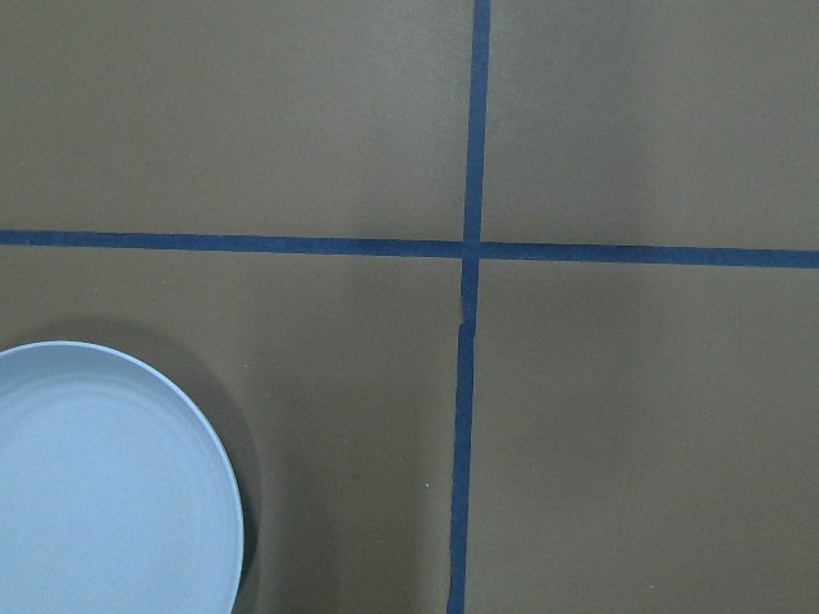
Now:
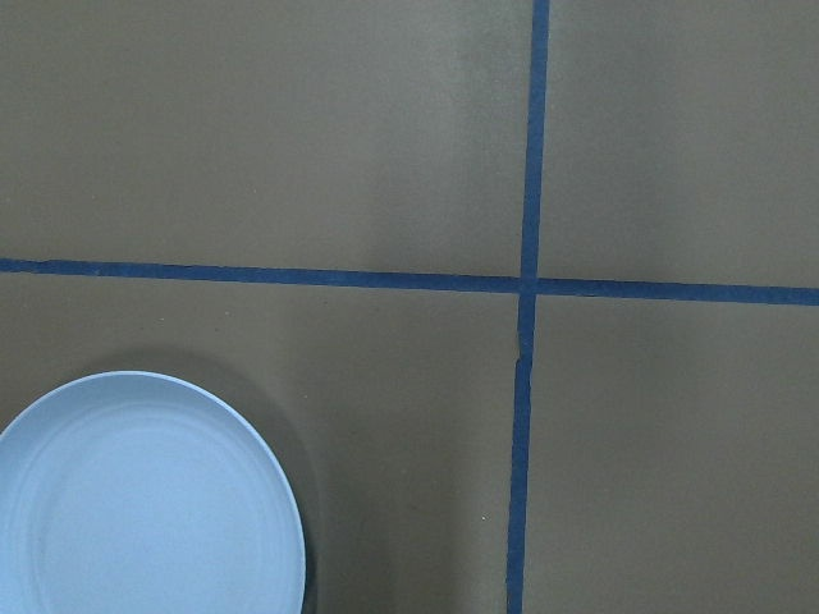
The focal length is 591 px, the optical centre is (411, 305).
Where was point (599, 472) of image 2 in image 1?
[542, 437]
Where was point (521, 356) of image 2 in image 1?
[464, 321]
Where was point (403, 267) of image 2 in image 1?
[345, 233]
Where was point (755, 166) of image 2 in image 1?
[698, 128]
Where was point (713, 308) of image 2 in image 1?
[656, 271]
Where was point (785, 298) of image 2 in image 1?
[726, 260]
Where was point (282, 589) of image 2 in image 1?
[221, 562]
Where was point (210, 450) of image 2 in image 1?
[147, 423]
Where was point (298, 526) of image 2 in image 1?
[236, 497]
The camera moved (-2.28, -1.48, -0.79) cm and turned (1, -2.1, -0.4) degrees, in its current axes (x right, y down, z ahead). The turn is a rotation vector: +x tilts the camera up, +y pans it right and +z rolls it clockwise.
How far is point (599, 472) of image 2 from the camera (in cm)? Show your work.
In image 1: (542, 437)
Lens distortion: small
With the camera's turn undone = (542, 437) rotated by (-1, 2.1, 0.4) degrees = (565, 450)
Disparity in x = 565 - 599 = -34 px
Pixels from centre = 565 - 411 = 154 px
Depth = (focal length × move right - pixels from centre × move ahead) / disparity = (591 × (-2.28) - 154 × (-0.79)) / (-34) = (-1347.48 - (-121.66)) / (-34) = -1225.82 / (-34) = 36.1 cm
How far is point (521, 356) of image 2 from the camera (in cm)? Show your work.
In image 1: (464, 321)
Lens distortion: small
With the camera's turn undone = (464, 321) rotated by (-1, 2.1, 0.4) degrees = (486, 332)
Disparity in x = 486 - 521 = -35 px
Pixels from centre = 486 - 411 = 75 px
Depth = (focal length × move right - pixels from centre × move ahead) / disparity = (591 × (-2.28) - 75 × (-0.79)) / (-35) = (-1347.48 - (-59.25)) / (-35) = -1288.23 / (-35) = 36.8 cm
